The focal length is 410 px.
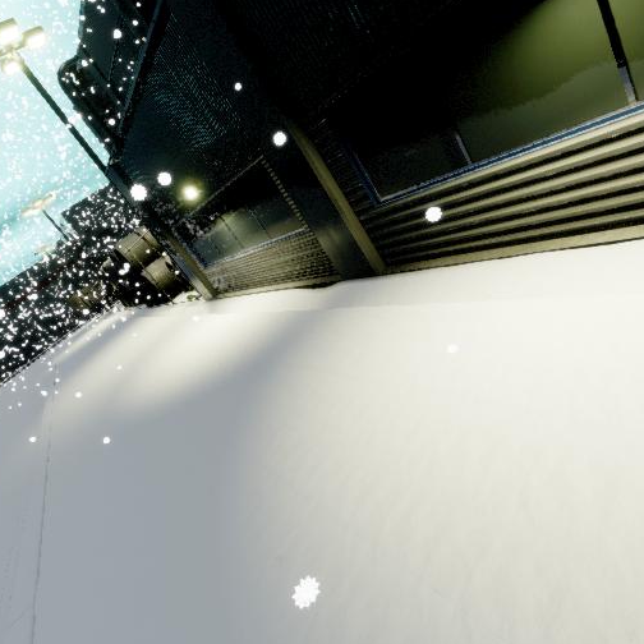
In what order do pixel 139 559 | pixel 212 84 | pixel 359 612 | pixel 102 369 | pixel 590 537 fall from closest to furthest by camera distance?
pixel 590 537, pixel 359 612, pixel 139 559, pixel 212 84, pixel 102 369

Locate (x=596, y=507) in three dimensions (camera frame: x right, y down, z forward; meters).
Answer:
(1.33, 0.91, 2.13)

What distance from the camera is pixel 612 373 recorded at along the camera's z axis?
2706 millimetres

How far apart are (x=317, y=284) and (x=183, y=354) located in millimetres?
3574

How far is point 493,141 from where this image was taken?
4469 millimetres

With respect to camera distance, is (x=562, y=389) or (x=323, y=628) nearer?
(x=323, y=628)

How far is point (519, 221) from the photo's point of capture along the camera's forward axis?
476cm

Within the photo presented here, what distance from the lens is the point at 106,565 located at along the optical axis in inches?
155

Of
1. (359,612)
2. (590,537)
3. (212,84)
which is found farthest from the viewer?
(212,84)

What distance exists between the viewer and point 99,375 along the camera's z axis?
527 inches

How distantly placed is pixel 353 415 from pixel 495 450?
1351 millimetres

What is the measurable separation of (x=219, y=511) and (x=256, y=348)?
3.35m

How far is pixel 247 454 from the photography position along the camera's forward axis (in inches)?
166

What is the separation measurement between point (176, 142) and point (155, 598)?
8333 millimetres

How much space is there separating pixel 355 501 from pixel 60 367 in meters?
25.8

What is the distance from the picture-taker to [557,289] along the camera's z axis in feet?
12.9

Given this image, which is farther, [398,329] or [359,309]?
[359,309]

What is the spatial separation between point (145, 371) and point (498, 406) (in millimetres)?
9062

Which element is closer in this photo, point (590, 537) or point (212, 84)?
point (590, 537)

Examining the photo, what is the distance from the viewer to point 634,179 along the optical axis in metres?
3.81

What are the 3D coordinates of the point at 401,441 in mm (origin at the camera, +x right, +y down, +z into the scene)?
(593, 914, 3188)

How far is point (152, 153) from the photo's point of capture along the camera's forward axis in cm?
972

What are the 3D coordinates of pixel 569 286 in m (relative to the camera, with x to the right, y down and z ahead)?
(2.20, -0.31, 3.89)
